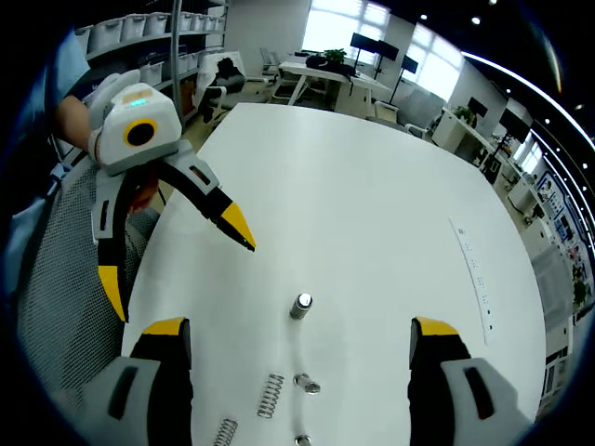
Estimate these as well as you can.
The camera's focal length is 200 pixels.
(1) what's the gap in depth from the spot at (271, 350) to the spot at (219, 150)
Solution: 189 millimetres.
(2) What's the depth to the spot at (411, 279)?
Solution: 262 millimetres.
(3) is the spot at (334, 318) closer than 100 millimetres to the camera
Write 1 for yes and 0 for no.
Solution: 0
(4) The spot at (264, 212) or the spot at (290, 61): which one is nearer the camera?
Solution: The spot at (264, 212).
